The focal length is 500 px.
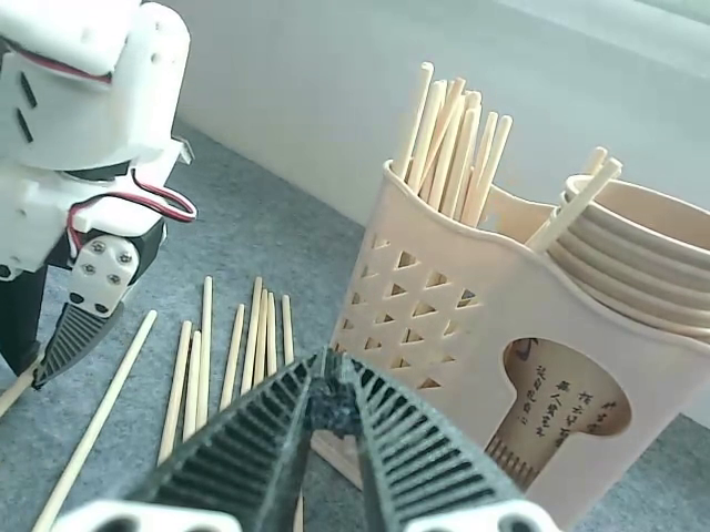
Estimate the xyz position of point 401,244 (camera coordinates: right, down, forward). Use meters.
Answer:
(0.015, -0.009, 0.209)

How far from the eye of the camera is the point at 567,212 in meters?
0.17

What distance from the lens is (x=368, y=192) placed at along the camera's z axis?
0.53m

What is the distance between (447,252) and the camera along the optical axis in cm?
19.6

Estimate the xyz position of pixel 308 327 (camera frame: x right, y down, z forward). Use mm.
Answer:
(-41, 44, 360)

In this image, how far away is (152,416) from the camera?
256 millimetres

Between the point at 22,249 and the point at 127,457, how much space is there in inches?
4.15

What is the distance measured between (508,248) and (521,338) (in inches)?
1.42

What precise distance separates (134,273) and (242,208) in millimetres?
289

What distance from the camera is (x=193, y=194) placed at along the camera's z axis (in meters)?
0.48

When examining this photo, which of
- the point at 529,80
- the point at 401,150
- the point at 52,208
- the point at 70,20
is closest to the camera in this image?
the point at 70,20

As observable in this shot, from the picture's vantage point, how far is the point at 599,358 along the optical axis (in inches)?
6.94

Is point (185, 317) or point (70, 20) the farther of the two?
point (185, 317)

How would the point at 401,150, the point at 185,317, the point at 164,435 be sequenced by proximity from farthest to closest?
the point at 185,317
the point at 164,435
the point at 401,150

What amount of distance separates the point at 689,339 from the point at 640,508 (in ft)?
0.69

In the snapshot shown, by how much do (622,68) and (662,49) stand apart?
2.9 cm

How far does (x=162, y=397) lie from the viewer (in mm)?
268

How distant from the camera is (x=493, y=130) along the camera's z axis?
0.24m

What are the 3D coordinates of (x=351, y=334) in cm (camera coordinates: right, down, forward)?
(-0.7, 3.3, 24.0)

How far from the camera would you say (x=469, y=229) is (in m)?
0.19

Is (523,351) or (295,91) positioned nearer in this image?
(523,351)

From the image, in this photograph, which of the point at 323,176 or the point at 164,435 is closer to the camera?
the point at 164,435
